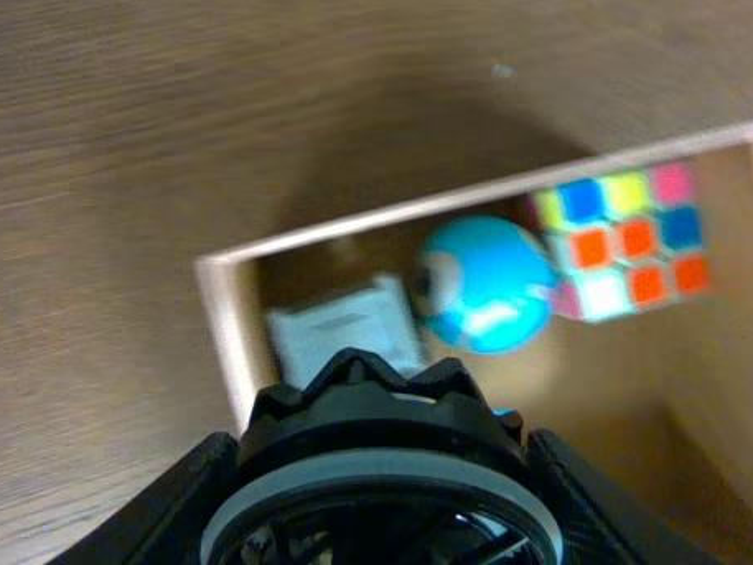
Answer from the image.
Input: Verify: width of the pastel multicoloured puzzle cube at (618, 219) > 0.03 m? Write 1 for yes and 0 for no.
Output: 1
